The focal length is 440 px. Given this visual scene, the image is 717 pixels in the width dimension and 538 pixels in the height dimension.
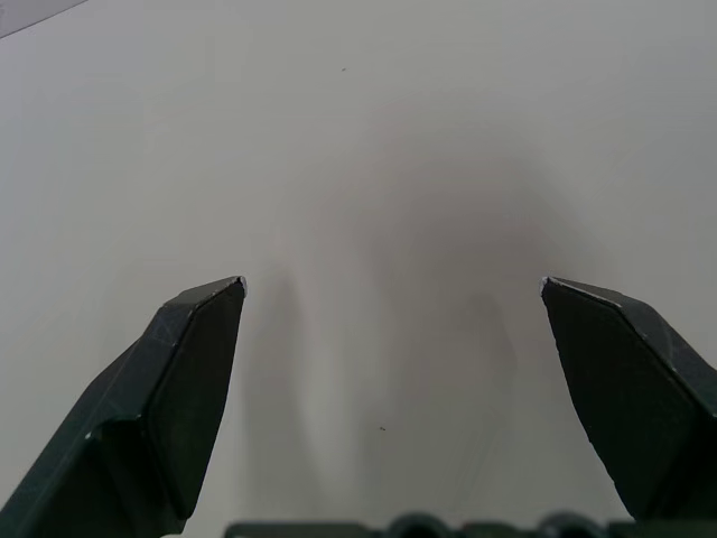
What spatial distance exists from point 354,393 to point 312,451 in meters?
0.02

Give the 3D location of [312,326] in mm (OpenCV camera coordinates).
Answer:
(-13, 16, 128)

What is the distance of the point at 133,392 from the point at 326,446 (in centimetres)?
6.5

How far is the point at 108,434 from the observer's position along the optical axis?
0.06 metres

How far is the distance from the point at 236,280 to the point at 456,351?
5.8 centimetres

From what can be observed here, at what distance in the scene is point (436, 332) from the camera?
0.12 meters

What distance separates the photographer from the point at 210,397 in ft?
0.25

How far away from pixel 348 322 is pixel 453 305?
1.16 inches

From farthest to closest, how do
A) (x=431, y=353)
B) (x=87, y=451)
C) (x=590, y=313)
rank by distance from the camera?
(x=431, y=353) → (x=590, y=313) → (x=87, y=451)

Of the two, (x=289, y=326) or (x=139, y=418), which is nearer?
(x=139, y=418)

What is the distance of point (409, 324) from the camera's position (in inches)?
4.79

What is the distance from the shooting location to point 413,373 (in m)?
0.12

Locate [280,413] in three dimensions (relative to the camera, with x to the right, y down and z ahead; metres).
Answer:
(-0.021, 0.038, 0.120)

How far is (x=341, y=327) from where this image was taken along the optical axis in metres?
0.13

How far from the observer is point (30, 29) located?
0.684 feet

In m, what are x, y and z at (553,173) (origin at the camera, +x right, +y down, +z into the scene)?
(0.058, -0.030, 0.131)

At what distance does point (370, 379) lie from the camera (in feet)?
0.39

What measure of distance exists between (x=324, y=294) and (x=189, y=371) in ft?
0.21

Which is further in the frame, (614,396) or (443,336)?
(443,336)

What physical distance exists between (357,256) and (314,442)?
0.177 ft

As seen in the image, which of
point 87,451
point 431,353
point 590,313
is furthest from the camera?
point 431,353

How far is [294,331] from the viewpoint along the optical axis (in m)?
0.13
